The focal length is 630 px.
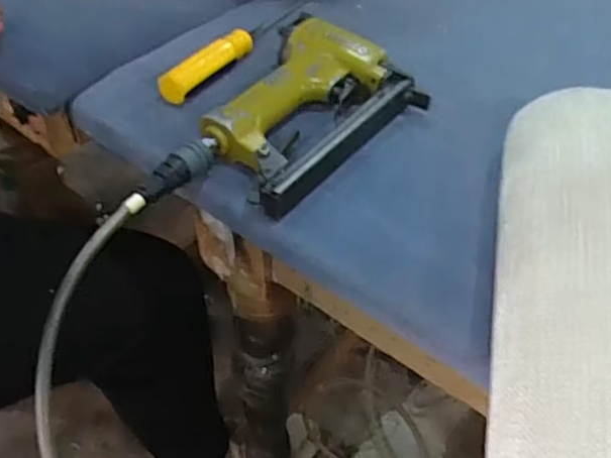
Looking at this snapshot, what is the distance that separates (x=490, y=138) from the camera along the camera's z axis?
51.3 cm

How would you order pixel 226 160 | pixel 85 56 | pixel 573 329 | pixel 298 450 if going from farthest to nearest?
1. pixel 298 450
2. pixel 85 56
3. pixel 226 160
4. pixel 573 329

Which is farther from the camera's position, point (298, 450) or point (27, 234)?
point (298, 450)

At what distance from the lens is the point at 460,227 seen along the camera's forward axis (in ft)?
1.408

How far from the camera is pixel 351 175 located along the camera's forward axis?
0.475m

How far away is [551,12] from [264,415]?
0.574 metres

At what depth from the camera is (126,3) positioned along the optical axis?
2.111 ft

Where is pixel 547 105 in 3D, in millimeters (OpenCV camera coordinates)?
(167, -85, 440)

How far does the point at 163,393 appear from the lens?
83.2 centimetres

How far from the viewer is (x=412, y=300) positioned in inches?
15.52

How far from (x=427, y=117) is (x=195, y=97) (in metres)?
0.199

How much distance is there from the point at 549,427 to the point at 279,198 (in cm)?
22.7

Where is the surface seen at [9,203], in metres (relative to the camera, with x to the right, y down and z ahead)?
(-0.648, -0.057, 1.348)

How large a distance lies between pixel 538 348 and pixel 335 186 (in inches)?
8.12

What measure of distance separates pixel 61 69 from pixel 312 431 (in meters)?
0.753

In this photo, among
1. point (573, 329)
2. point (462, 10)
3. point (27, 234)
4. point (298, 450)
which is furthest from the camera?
point (298, 450)

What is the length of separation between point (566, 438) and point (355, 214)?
21.4cm

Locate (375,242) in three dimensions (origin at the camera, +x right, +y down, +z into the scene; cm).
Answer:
(4.7, 0.9, 42.4)

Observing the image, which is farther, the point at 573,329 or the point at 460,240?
the point at 460,240

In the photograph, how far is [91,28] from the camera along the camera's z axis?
620 mm

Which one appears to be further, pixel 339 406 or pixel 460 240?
pixel 339 406

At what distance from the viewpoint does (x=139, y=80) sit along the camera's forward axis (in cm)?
54.8

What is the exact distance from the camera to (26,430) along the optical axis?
3.781ft
